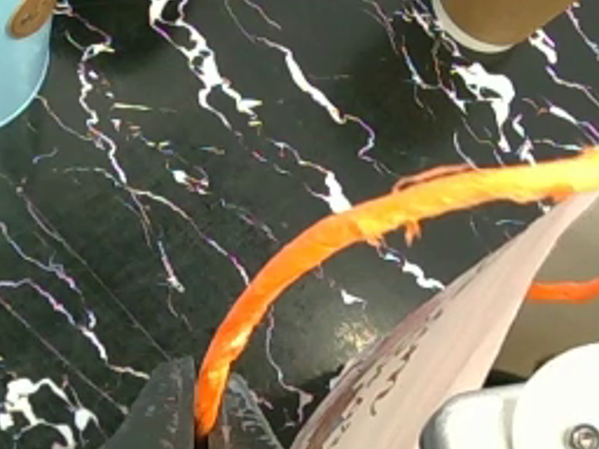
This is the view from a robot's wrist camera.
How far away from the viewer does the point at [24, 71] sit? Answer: 0.414m.
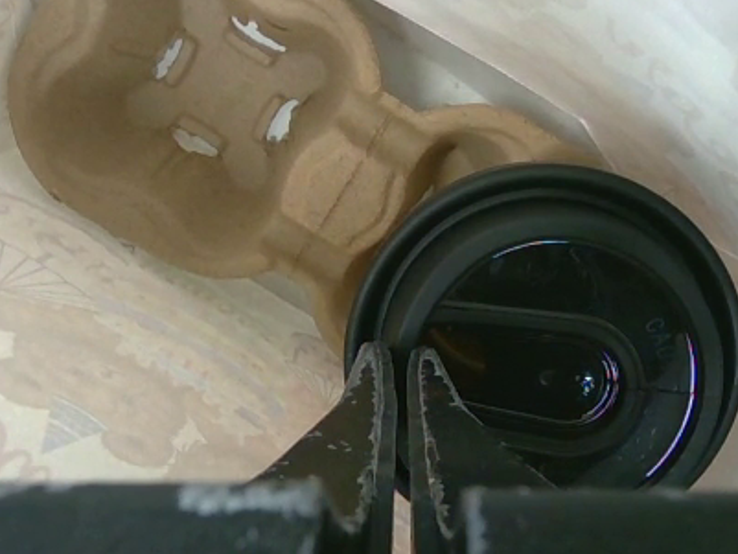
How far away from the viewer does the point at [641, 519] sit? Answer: 0.033m.
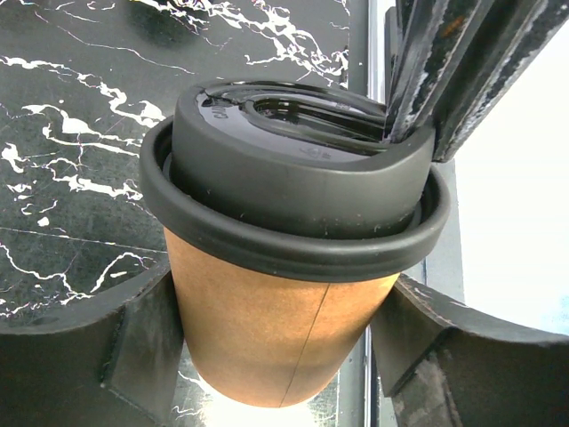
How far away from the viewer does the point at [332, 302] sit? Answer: 0.084m.
